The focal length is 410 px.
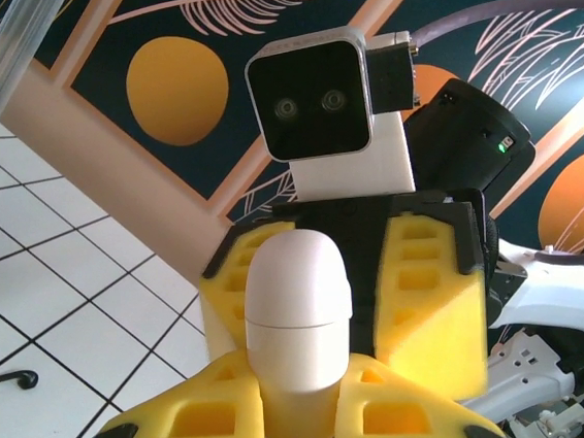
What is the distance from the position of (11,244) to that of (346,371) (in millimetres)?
538

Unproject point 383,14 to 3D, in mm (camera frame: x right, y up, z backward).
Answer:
(141, 315, -637)

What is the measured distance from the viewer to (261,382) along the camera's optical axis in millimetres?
77

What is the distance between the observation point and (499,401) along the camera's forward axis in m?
0.402

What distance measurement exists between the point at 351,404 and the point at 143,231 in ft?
2.423

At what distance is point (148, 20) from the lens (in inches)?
26.40

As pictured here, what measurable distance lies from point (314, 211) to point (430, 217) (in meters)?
0.050

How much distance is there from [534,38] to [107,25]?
0.675 metres

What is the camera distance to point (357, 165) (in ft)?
0.545

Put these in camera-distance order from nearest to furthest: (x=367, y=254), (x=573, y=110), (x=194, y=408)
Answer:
(x=194, y=408), (x=367, y=254), (x=573, y=110)

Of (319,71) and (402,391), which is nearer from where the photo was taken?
(402,391)

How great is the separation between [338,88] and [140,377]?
43.7 cm

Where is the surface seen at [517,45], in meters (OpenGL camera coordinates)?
(0.342, 0.263, -0.626)

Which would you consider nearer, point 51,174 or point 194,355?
point 194,355

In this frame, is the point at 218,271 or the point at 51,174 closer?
the point at 218,271

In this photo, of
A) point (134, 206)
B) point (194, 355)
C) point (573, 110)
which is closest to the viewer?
point (194, 355)

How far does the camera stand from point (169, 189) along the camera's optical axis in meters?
0.731

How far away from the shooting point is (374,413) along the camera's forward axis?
7.0 centimetres

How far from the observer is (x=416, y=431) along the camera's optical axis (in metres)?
0.068

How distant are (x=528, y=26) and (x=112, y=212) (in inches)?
29.54

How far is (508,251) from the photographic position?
31.8cm

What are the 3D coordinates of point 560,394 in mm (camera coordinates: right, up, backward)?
(265, -173, -396)

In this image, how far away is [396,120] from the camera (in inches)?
6.17
